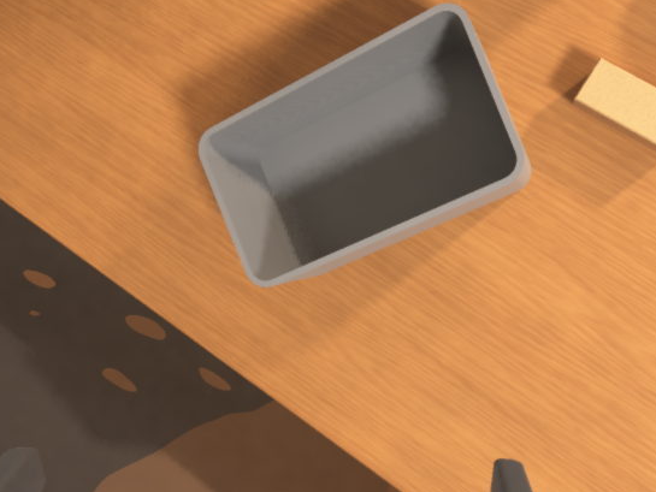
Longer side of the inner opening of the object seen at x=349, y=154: 6.1 inches
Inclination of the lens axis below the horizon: 69 degrees
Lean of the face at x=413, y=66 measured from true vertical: 1 degree
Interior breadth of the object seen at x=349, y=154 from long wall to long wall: 3.4 inches
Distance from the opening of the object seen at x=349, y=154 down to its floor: 2.7 inches
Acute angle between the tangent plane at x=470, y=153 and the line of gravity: 90 degrees
